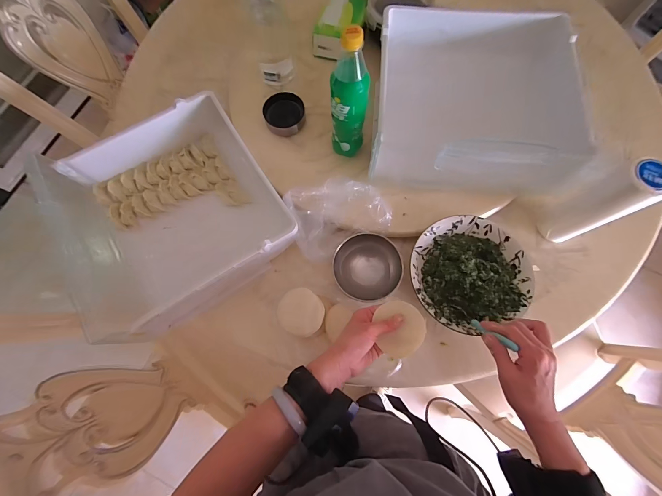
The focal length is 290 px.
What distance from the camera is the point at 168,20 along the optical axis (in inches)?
29.54

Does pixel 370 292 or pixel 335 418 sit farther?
pixel 370 292

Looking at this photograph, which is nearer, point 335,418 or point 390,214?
point 335,418

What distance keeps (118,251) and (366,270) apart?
0.481m

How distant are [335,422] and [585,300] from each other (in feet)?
1.771

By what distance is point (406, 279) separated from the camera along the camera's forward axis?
0.512 m

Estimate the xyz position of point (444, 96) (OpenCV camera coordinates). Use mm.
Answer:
(248, -332, 642)

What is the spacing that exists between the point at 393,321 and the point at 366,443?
157mm

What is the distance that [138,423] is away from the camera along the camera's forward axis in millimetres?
559

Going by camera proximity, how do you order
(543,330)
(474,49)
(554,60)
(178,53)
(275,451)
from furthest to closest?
(178,53), (474,49), (554,60), (543,330), (275,451)

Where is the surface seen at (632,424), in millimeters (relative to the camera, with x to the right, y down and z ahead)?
(603, 354, 587)

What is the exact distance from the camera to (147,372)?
0.674m

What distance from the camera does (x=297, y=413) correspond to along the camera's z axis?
13.59 inches

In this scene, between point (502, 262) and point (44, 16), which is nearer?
point (502, 262)

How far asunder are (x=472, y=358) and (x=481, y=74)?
562mm

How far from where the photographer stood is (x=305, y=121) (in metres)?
0.627

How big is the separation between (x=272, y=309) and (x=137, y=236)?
1.037 ft

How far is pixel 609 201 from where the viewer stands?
0.453 metres

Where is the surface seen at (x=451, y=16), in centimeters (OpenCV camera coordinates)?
(23.8, -45.8, 57.9)

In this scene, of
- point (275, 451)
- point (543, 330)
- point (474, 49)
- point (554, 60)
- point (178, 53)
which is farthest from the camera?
point (178, 53)

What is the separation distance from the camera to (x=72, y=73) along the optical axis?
32.45 inches

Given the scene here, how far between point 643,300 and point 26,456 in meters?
1.735

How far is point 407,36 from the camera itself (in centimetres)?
60.8
